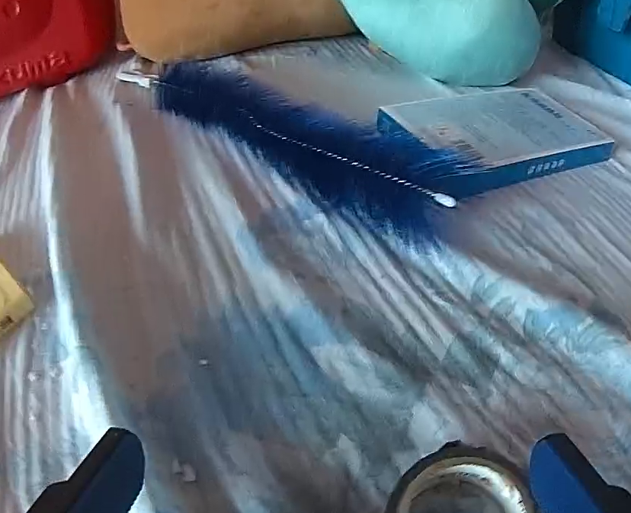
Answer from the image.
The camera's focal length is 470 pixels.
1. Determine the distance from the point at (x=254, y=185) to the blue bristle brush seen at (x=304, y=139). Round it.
5 cm
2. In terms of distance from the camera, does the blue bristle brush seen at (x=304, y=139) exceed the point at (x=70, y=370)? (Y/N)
Y
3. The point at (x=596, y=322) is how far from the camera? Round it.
20 cm
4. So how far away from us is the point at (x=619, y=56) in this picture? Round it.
45 cm
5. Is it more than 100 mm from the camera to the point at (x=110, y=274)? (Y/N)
Y
